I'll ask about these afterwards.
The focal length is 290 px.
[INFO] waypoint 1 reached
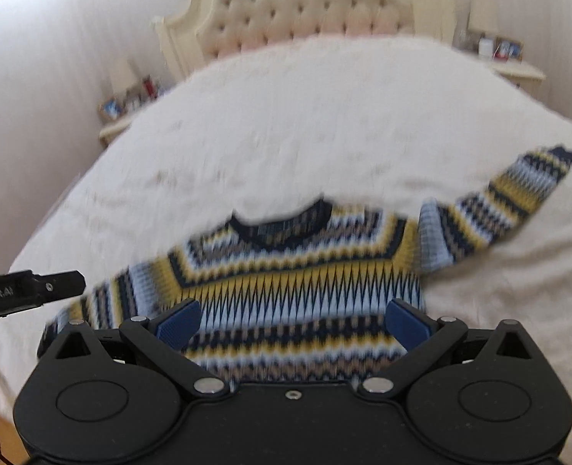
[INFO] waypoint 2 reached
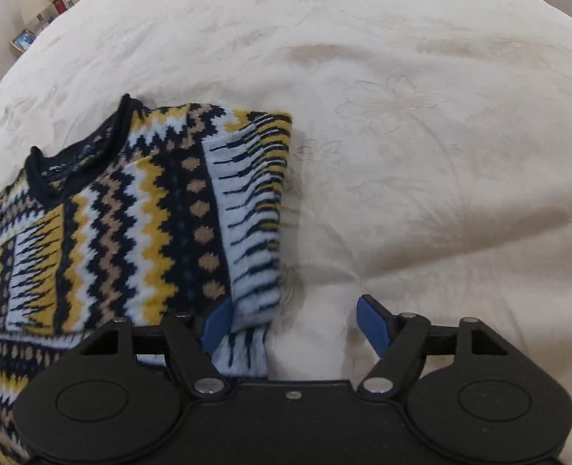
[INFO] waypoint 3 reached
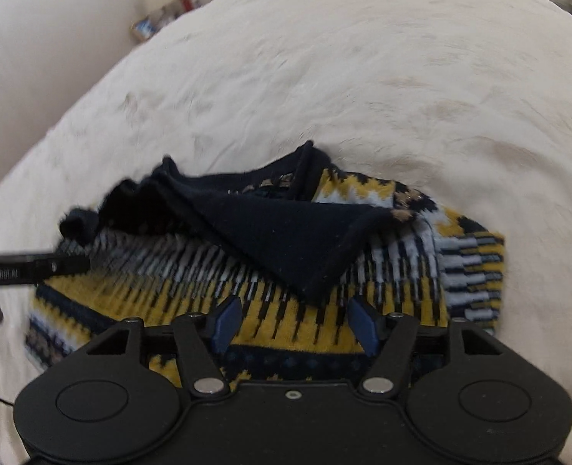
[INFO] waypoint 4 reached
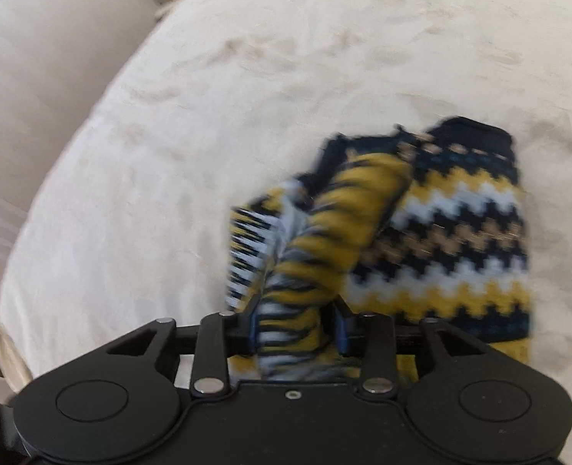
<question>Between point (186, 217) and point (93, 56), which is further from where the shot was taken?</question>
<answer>Point (93, 56)</answer>
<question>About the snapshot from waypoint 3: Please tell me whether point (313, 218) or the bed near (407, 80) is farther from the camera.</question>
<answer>The bed near (407, 80)</answer>
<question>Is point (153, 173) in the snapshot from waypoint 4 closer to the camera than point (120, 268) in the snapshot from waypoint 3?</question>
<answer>Nope</answer>
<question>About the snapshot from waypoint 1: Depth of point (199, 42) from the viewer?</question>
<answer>Around 132.1 cm</answer>
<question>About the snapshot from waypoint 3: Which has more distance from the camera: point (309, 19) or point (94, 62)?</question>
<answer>Point (94, 62)</answer>
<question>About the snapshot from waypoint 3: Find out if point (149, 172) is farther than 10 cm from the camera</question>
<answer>Yep</answer>
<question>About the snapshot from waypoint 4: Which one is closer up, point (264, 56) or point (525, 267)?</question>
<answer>Point (525, 267)</answer>
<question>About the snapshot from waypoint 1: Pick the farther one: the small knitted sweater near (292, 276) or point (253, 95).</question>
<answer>Point (253, 95)</answer>
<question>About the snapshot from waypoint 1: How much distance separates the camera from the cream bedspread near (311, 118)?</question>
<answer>Around 71.6 cm</answer>
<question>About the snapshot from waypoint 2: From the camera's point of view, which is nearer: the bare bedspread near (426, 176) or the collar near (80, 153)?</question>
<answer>The bare bedspread</answer>
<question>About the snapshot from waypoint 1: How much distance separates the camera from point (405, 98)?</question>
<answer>Around 70.4 cm</answer>
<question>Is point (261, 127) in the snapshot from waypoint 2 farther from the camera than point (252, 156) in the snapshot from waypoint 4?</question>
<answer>Nope</answer>
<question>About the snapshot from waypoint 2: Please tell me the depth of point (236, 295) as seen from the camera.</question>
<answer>Around 14.8 cm</answer>
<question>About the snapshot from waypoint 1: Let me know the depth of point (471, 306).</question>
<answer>Around 29.1 cm</answer>
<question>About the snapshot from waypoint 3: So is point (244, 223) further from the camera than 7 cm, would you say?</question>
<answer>Yep</answer>
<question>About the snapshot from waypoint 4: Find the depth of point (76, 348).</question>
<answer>Around 28.7 cm</answer>
